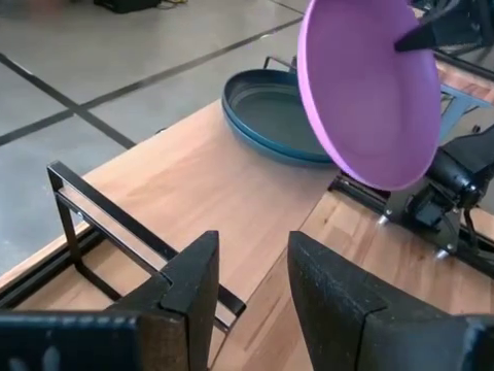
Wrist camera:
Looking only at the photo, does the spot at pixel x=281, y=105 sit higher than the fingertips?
Yes.
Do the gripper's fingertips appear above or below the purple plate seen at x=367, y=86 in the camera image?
The gripper's fingertips appear below the purple plate seen at x=367, y=86 in the camera image.
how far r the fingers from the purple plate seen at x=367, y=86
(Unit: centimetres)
27.7 cm in a straight line.
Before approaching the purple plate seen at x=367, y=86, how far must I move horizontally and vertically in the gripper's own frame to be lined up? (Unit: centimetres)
You'd move 12.6 cm right and 3.8 cm up.
